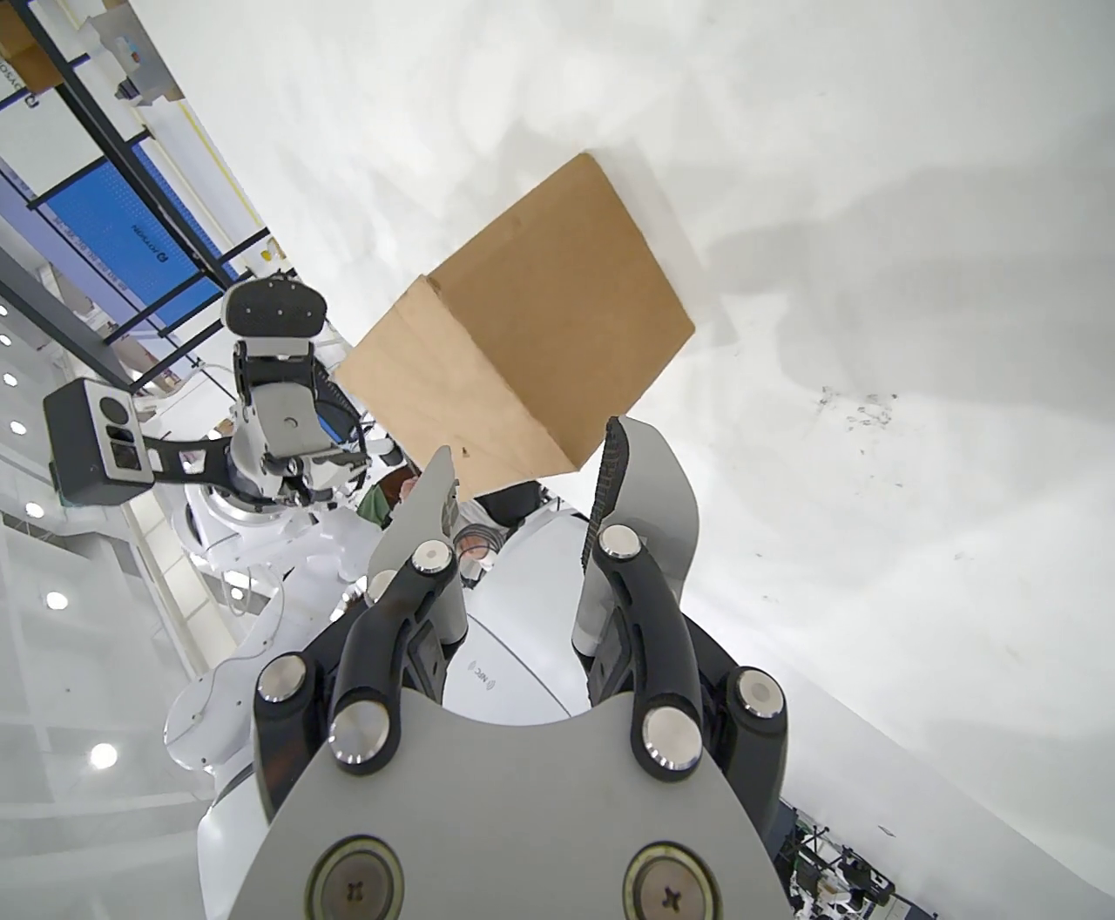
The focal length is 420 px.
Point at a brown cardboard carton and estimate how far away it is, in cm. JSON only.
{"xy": [509, 355], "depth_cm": 12.8}
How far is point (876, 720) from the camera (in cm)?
30.8
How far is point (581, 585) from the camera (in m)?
0.521
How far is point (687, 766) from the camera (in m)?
0.051
